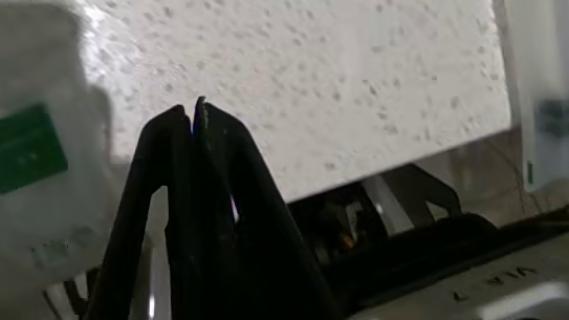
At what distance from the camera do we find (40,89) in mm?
252

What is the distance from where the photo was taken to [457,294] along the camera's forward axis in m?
0.499

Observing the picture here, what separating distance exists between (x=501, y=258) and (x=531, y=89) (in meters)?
0.232

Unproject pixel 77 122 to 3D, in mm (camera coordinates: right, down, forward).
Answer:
(-81, -15, 257)

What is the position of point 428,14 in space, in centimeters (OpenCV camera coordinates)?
(5.9, -6.3, 31.6)

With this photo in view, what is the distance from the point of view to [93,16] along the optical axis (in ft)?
0.866

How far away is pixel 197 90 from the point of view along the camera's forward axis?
0.284 meters

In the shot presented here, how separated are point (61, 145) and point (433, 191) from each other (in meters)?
0.900

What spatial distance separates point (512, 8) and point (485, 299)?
8.80 inches

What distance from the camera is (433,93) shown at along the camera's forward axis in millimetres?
322

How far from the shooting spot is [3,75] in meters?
0.249

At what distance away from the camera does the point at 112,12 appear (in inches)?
10.50

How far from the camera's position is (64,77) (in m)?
0.256

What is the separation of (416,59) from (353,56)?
0.029 meters

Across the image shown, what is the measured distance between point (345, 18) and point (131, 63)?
9.4 cm

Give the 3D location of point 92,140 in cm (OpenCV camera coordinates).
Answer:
(-7.6, -0.8, 26.0)

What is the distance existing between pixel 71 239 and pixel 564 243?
39.1cm

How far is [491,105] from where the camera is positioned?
0.334 meters
